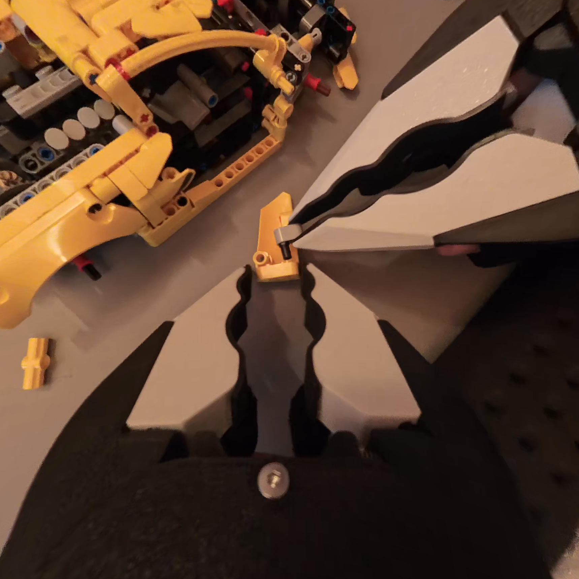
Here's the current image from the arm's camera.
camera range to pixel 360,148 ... 11.5 centimetres
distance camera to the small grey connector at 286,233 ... 13.9 centimetres
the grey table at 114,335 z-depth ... 13.9 centimetres
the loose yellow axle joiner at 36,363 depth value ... 12.5 centimetres
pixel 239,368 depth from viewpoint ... 7.6 centimetres
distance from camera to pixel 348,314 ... 9.8 centimetres
